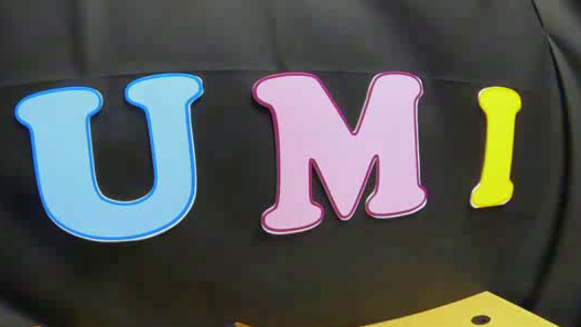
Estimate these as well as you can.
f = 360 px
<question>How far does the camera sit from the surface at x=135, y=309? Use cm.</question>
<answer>The depth is 61.5 cm.</answer>
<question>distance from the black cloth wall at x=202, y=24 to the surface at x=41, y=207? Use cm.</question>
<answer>Somewhere around 48.8 cm.</answer>
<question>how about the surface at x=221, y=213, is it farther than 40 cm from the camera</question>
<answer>yes</answer>
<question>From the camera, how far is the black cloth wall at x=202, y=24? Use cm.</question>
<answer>Roughly 58.6 cm from the viewpoint.</answer>
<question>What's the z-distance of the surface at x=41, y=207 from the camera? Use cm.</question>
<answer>50.6 cm from the camera.</answer>
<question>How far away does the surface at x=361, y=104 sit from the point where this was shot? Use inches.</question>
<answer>Depth: 26.5 in.</answer>
